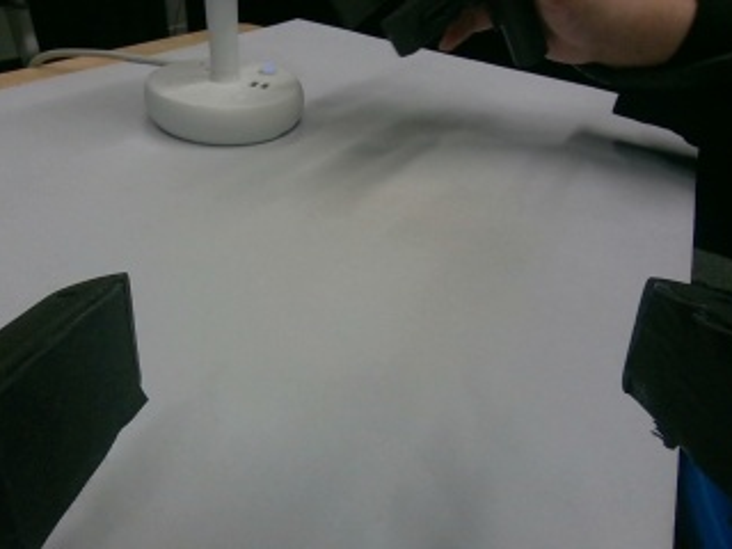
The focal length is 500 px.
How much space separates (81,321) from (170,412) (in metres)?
0.11

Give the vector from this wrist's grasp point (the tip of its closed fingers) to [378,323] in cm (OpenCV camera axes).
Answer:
(0.3, 1.5, 11.1)

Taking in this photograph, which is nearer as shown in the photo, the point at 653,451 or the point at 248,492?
the point at 248,492

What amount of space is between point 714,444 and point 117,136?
37.2 cm

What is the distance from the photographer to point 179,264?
0.24 meters

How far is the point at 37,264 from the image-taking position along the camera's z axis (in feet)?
0.74

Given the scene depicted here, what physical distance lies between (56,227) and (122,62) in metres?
0.29

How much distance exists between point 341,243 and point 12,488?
21.7 centimetres

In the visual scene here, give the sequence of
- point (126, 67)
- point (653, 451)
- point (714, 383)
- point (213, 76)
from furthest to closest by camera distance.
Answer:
point (126, 67) > point (213, 76) > point (653, 451) > point (714, 383)

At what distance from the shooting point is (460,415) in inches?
7.50

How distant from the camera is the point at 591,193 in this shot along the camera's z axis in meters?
0.35

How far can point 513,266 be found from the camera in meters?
0.27

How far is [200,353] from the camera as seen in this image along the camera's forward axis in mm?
197

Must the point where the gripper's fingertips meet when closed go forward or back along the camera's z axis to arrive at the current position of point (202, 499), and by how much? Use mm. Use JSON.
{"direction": "forward", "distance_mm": 37}

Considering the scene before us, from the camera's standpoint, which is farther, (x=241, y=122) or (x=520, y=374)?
(x=241, y=122)

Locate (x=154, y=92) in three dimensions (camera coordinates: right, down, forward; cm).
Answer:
(-14.8, -12.7, 33.6)

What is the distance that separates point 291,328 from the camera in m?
0.21

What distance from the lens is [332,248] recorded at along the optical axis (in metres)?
0.27

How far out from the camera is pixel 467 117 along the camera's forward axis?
44.1 centimetres

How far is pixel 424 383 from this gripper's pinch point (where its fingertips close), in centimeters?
9.6

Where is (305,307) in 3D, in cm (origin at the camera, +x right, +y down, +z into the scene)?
(-2.8, 1.5, 22.6)

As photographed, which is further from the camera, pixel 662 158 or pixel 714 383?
pixel 662 158

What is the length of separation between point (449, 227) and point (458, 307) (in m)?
0.07

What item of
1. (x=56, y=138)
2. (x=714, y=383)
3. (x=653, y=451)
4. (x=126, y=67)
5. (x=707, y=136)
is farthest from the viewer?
(x=126, y=67)

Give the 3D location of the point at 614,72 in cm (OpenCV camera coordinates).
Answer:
(17.4, -14.2, 35.9)

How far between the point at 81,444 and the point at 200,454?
9.7 centimetres

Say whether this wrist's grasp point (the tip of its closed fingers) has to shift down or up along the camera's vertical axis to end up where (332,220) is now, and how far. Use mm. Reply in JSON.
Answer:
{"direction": "up", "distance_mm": 39}
